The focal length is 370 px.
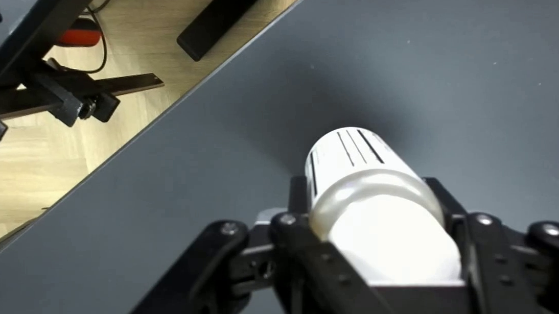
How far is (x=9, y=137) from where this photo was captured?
103.9 centimetres

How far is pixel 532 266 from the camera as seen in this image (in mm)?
110

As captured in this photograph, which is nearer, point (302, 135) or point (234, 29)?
point (302, 135)

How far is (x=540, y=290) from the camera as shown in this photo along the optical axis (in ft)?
0.366

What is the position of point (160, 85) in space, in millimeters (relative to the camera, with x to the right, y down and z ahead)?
(-128, -78, 411)

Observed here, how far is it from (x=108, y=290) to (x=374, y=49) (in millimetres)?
226

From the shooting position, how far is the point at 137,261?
24.6cm

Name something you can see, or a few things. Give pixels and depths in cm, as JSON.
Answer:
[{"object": "pale label", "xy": [355, 151], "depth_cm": 16.2}, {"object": "white cap", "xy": [395, 243], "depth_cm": 11.3}, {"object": "small bottle", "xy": [385, 207], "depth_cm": 12.5}, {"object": "wooden floor", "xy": [60, 151], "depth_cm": 104.2}]

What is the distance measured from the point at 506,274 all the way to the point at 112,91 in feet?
1.001

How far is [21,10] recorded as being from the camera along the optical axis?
0.197m

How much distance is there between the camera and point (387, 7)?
194 mm

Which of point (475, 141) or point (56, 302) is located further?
point (56, 302)

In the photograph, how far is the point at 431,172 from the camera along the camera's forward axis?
216 millimetres

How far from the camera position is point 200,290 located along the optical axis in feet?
0.298

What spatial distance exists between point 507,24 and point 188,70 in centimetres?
85.7

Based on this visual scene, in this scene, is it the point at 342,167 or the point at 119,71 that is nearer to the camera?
the point at 342,167

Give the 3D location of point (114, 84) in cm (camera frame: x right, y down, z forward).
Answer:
(-13.9, -6.2, 32.5)

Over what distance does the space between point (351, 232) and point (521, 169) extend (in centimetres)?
15.0
